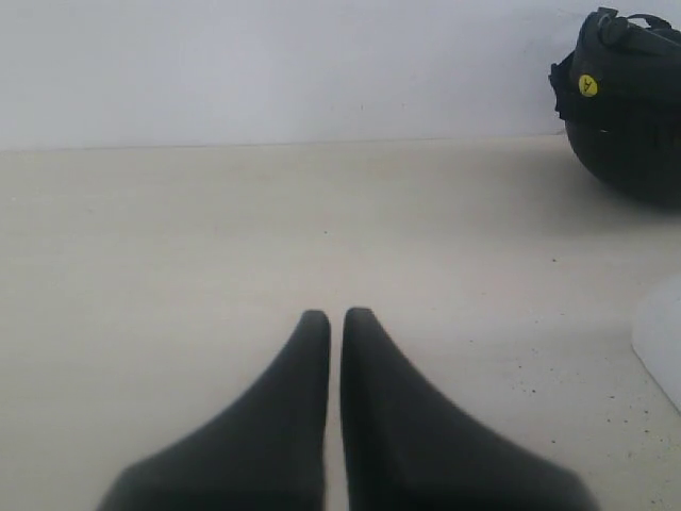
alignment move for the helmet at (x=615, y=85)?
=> right: 23.1 cm and up: 3.1 cm
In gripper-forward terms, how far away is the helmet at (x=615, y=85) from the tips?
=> ~35.9 cm
